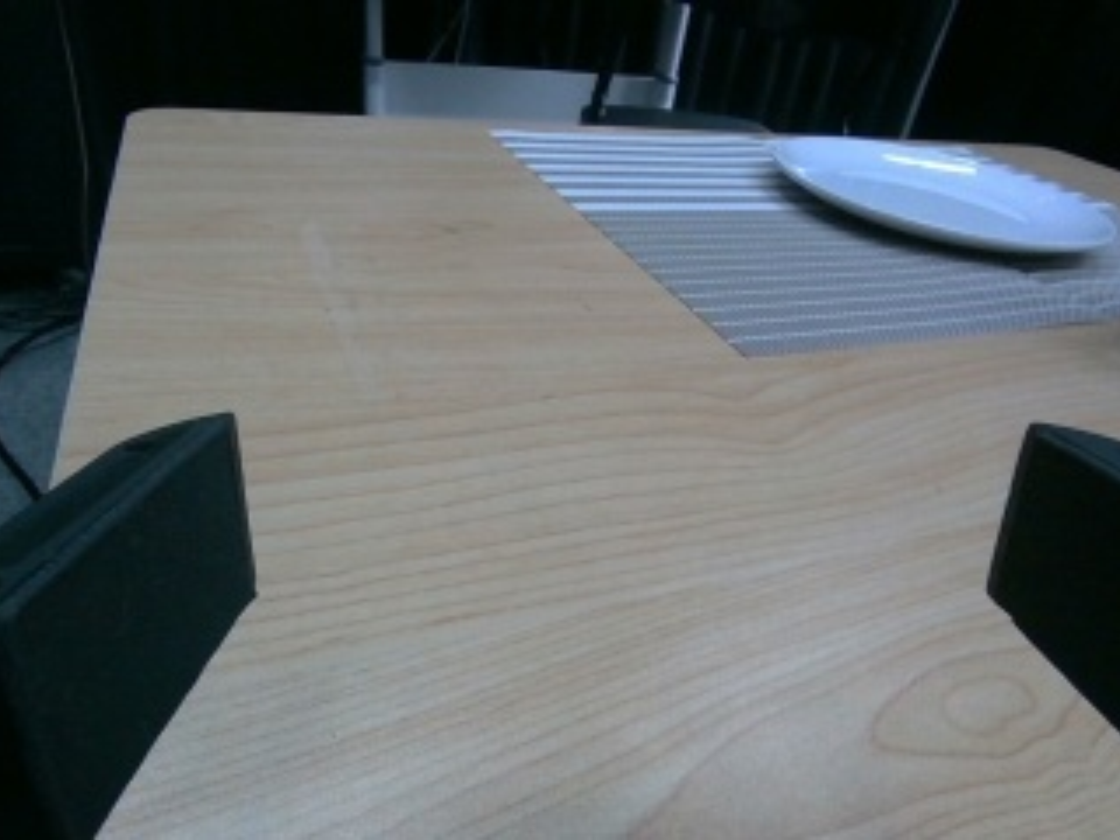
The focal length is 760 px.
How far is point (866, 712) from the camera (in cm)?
15.6
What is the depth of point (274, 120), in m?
0.47
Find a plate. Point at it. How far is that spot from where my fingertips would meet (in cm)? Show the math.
Where the fingertips would meet: at (618, 464), depth ≈ 11.2 cm
Plate: at (950, 197), depth ≈ 49.6 cm
Ahead = object depth − fingertip depth = 49.6 − 11.2 = 38.4 cm
Right of the fingertips ≈ 25.6 cm
Down from the fingertips ≈ -15.2 cm
Distance = √(ahead² + right² + down²) = √(38.4² + 25.6² + (-15.2)²) = 48.6 cm
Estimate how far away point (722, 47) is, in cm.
207.3
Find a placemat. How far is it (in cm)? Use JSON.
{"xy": [803, 281], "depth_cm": 35.1}
